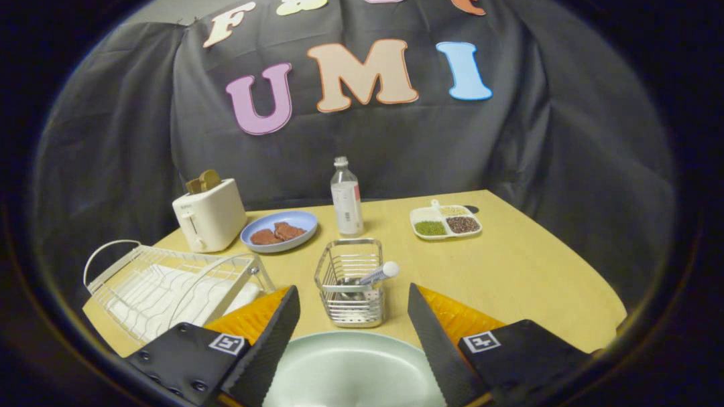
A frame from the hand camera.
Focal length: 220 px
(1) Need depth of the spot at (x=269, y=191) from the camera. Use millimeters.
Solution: approximately 848 millimeters
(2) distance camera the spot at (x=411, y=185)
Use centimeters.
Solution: approximately 78.1 centimeters
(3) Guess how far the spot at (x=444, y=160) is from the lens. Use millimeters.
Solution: approximately 731 millimeters
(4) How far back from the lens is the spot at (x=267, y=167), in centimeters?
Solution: approximately 81.0 centimeters
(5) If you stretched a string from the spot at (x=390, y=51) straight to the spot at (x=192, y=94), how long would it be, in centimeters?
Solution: approximately 91.8 centimeters
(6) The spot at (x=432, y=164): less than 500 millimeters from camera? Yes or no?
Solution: no
